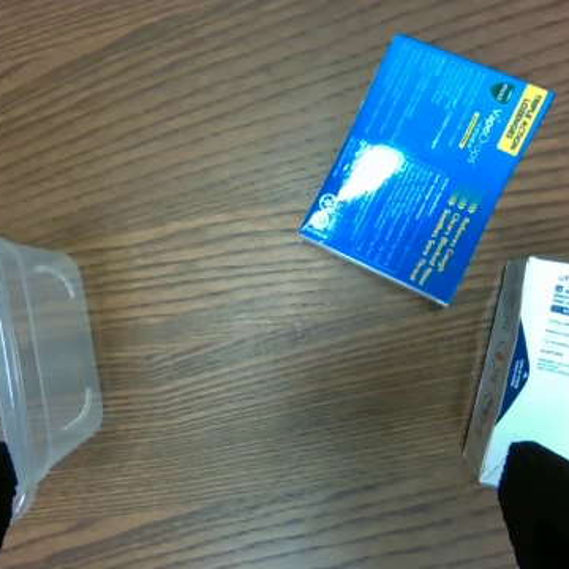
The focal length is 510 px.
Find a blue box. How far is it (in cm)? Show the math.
Pixel: (449, 117)
Edges: (374, 270), (476, 63)
Span in pixels = √((476 − 374)² + (270 − 63)²) = 231 px
Physical span ≈ 11.1 cm
Depth = focal length × physical span ÷ span in pixels = 510 × 11.1 ÷ 231 = 24.5 cm
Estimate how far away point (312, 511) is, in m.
0.286
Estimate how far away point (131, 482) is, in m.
0.303
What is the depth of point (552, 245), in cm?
26.6
